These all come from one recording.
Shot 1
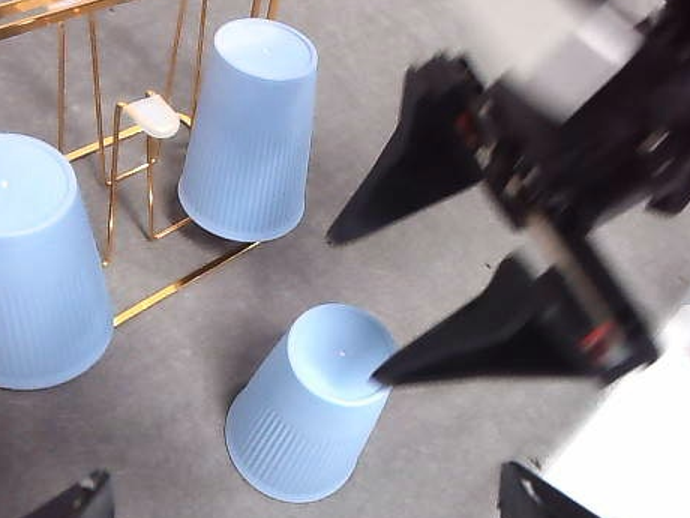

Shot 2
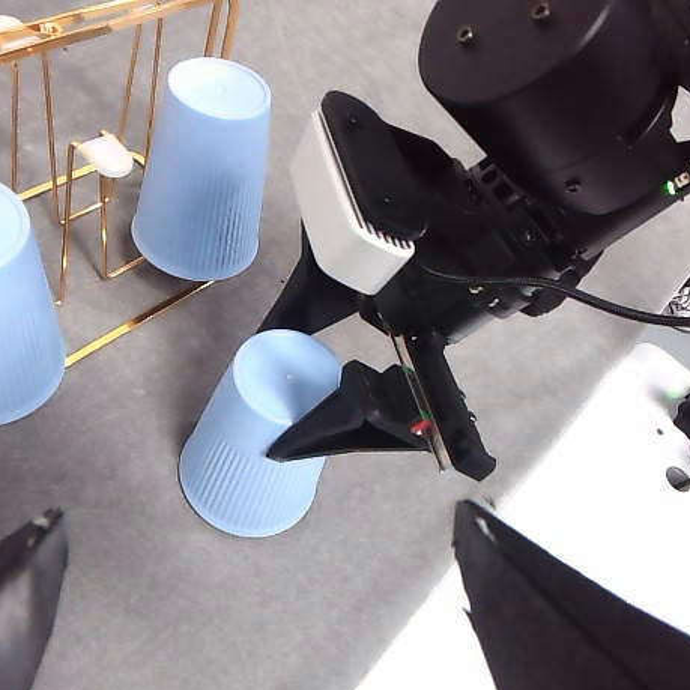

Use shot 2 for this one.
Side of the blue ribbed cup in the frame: left.
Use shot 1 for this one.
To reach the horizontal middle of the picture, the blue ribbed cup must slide right.
